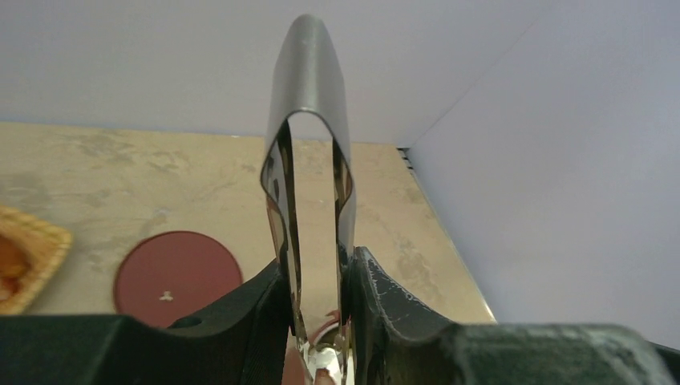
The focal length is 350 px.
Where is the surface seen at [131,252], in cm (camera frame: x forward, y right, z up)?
(39.9, -24.7, -6.8)

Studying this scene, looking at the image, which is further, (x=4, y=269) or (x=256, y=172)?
(x=256, y=172)

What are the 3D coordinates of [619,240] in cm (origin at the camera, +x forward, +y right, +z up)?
(56.8, 45.6, -7.7)

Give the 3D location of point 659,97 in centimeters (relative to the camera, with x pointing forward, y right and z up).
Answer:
(52.4, 48.2, 14.8)

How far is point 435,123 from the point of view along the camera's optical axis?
842 mm

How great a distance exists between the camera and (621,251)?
1.856 ft

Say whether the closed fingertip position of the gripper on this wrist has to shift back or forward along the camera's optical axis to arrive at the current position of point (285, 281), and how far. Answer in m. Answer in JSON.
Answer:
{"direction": "back", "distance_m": 0.042}

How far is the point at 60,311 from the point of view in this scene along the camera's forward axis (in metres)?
0.34

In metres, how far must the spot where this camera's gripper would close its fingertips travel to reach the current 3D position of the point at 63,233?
0.33

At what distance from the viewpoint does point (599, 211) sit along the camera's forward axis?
588 mm

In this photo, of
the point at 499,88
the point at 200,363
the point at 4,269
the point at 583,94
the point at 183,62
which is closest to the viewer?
the point at 200,363

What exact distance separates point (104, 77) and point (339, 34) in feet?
1.04

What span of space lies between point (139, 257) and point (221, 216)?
0.402 feet

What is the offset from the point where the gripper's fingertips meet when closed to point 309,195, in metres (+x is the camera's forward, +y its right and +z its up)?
(0.464, -0.054, 0.022)

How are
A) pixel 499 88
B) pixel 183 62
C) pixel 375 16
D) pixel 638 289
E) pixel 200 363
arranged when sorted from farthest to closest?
1. pixel 499 88
2. pixel 638 289
3. pixel 375 16
4. pixel 183 62
5. pixel 200 363

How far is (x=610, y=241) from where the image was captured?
57.7 centimetres

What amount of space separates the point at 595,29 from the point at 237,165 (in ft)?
2.12

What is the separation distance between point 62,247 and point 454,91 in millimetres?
722

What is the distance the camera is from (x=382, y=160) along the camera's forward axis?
788 mm

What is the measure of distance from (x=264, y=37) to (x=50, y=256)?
0.35m

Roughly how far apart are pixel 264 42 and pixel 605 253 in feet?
2.12

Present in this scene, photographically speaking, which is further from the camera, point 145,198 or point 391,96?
point 391,96

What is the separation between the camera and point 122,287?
14.58 inches

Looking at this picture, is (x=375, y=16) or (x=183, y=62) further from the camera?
(x=375, y=16)

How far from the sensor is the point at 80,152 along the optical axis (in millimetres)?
437

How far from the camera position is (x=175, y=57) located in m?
0.44

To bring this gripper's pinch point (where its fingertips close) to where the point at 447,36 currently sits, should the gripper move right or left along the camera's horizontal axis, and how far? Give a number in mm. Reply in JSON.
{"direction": "right", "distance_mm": 187}
